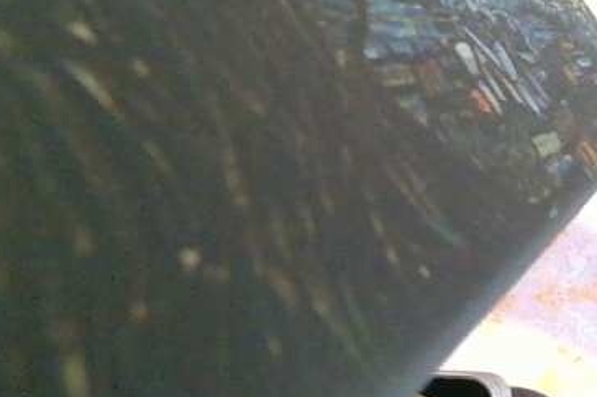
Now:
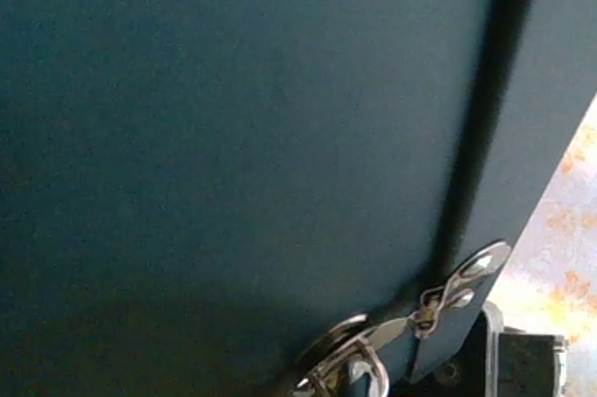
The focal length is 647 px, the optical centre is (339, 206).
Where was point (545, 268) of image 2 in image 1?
[535, 343]
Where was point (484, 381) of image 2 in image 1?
out of view
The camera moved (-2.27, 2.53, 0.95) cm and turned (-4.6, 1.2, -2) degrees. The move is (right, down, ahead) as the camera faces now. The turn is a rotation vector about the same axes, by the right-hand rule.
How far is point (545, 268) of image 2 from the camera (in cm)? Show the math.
Same point in image 1: (535, 343)
Lens distortion: small
Corrected for the turn = (535, 343) rotated by (4.6, -1.2, 2) degrees = (514, 295)
Disparity in x = 514 - 545 = -31 px
Pixels from centre = 514 - 339 = 175 px
Depth = (focal length × move right - pixels from centre × move ahead) / disparity = (647 × (-2.27) - 175 × 0.95) / (-31) = (-1468.69 - 166.25) / (-31) = -1634.94 / (-31) = 52.7 cm
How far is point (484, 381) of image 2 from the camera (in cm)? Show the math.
Same point in image 1: out of view, so can't triangulate
Estimated depth ≈ 18.0 cm
